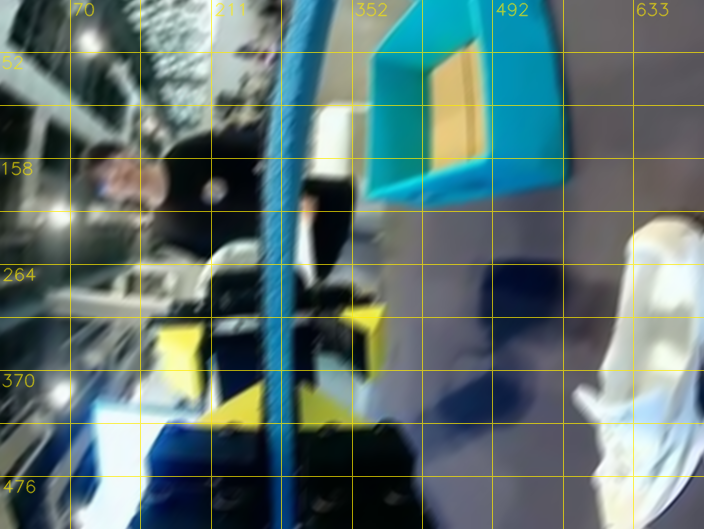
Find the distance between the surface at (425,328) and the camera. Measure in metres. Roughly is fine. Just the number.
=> 0.77
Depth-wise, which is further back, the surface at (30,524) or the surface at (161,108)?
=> surface at (161,108)
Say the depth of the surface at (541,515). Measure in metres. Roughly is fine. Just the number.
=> 0.39
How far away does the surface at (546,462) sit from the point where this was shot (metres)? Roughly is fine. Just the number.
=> 0.41
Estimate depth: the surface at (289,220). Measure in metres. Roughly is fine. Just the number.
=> 0.07
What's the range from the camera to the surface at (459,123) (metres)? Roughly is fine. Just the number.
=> 0.66
